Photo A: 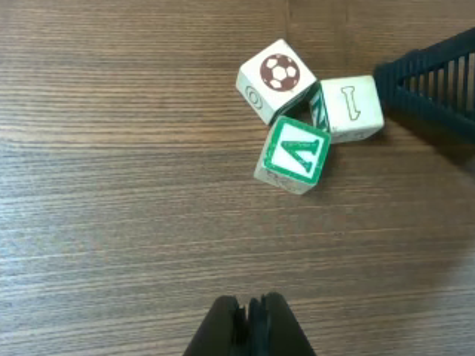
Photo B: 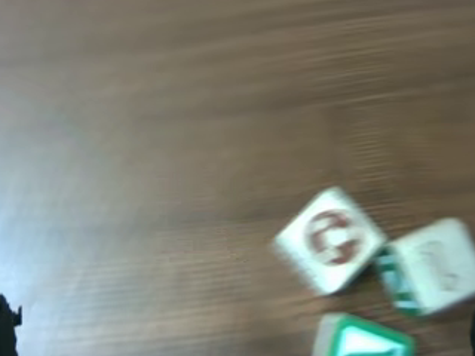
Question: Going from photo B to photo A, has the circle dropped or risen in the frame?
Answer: Risen.

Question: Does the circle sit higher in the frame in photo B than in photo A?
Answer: No.

